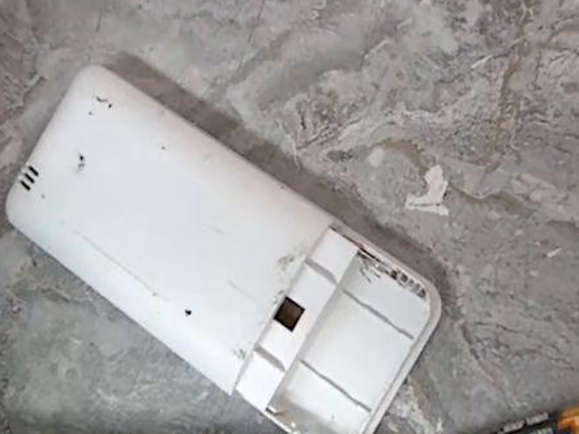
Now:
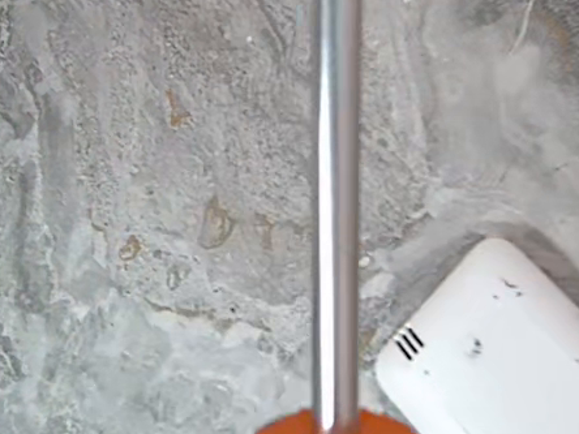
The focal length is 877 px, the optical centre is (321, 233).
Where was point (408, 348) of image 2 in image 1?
[28, 181]
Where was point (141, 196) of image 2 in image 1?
out of view
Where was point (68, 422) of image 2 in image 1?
out of view
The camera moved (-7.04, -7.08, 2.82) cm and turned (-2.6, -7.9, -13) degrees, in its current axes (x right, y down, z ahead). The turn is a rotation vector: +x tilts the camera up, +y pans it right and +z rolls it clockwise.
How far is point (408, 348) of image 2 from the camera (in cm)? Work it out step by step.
In image 1: (28, 181)
Lens distortion: small, but non-square pixels can throw off triangulation
Depth ≈ 24.4 cm
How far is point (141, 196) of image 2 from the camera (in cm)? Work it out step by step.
In image 1: out of view, so can't triangulate
Depth ≈ 30.6 cm
